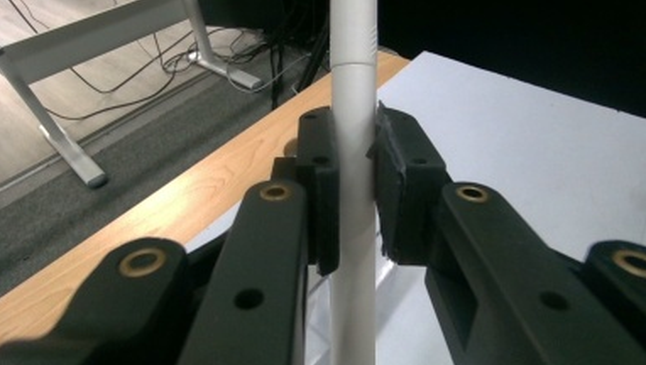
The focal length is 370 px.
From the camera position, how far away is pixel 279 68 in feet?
5.67

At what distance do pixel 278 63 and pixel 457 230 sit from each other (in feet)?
5.93

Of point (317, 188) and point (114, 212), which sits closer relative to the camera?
point (317, 188)

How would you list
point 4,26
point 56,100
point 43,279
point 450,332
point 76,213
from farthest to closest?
1. point 4,26
2. point 56,100
3. point 76,213
4. point 43,279
5. point 450,332

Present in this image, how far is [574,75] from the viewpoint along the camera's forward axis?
34.88 inches

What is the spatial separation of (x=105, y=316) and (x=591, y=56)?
107.1cm

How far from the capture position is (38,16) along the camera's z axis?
2284mm

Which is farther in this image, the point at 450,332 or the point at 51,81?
the point at 51,81

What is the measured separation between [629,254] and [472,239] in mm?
28

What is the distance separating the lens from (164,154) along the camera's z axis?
1379 mm

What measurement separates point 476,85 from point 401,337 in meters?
0.34

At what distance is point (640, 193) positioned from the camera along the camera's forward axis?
0.33 metres

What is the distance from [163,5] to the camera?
1489 mm

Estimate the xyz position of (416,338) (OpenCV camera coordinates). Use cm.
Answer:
(6.5, 10.8, 25.5)

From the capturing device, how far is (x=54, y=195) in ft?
4.12

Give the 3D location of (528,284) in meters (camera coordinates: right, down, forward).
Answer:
(0.032, 0.016, 0.057)

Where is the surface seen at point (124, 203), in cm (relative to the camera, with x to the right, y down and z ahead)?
(-65.5, 6.9, 121.7)

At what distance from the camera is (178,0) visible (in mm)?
1525

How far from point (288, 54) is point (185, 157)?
2.653 ft

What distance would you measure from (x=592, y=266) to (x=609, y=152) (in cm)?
39.4

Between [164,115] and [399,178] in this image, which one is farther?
[164,115]

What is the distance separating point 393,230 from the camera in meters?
0.09

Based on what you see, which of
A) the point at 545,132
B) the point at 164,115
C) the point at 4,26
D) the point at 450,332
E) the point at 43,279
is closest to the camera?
the point at 450,332
